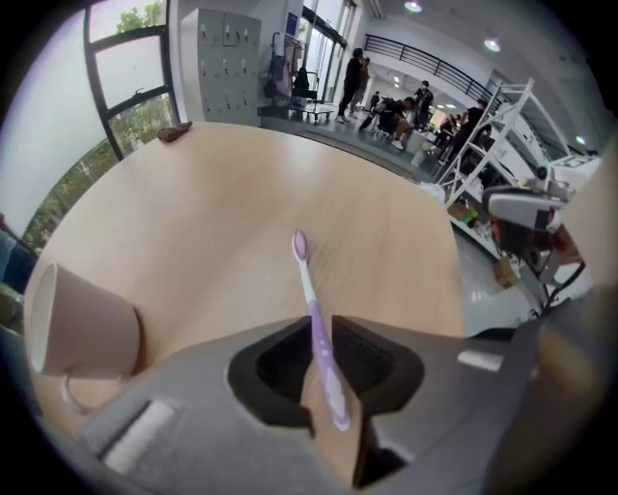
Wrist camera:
Prompt: Ranking the point at 401,130 and the point at 332,256 by distance from the camera, which comes out farther?
Response: point at 401,130

Prompt: How far is the point at 332,256 to the point at 308,206 (inches)? Leave out the unit.
Response: 3.2

Prompt: So how far away from us is the point at 264,144 in this picture (inches)? Leave out the unit.
Response: 11.5

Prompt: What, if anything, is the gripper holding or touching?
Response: A purple and white toothbrush is between the gripper's jaws.

Prompt: In this photo, does the toothbrush near 307,291 lie less than 10 inches from the point the shot was taken from? Return a boolean.
Response: true

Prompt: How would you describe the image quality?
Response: The picture is a bit soft, with strong fisheye distortion and dark corners.

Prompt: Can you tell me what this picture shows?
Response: A wide-angle view over a light wooden table shows a gripper with a purple and white toothbrush, a pale mug on the left and a small brown object at the far edge, with lockers, white metal shelving and several people in a large room behind.

